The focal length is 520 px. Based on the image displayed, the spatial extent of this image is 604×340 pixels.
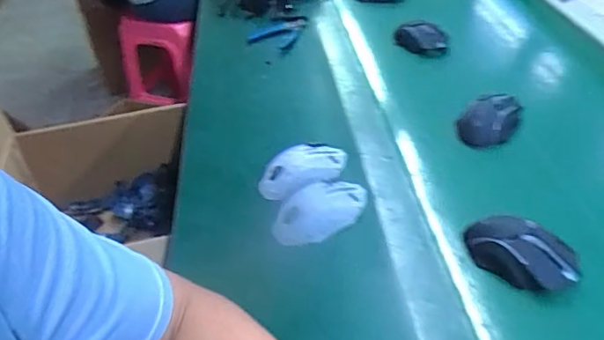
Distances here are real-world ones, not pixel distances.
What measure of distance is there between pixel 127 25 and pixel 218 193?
4.693ft

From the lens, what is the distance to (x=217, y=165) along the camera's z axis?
2.529ft

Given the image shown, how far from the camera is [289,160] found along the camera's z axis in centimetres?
67.1

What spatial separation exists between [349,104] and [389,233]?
0.915ft

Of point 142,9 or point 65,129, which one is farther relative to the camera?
point 142,9

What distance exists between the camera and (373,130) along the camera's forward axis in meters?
0.745

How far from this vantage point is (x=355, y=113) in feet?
2.578

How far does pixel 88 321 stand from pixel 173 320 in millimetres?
81

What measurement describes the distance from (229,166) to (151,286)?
0.370 m

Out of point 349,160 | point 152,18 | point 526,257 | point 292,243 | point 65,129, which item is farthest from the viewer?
point 152,18

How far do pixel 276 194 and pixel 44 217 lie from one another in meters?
0.351

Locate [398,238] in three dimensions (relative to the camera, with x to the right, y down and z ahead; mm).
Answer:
(107, 76, 579)

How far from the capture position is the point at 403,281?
536 millimetres

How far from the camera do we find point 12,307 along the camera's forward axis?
0.938 ft

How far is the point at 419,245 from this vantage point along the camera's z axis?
56.5 centimetres

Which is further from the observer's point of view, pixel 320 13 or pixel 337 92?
pixel 320 13

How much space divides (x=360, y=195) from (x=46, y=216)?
1.215ft

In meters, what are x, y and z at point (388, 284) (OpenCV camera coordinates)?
(0.089, 0.117, 0.536)

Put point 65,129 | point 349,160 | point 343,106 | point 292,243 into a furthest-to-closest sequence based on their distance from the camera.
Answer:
point 65,129
point 343,106
point 349,160
point 292,243

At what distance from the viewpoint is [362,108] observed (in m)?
0.798

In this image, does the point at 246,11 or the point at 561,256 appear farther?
the point at 246,11

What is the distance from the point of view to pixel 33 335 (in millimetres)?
306

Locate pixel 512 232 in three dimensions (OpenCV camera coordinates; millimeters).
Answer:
(216, 64, 535)
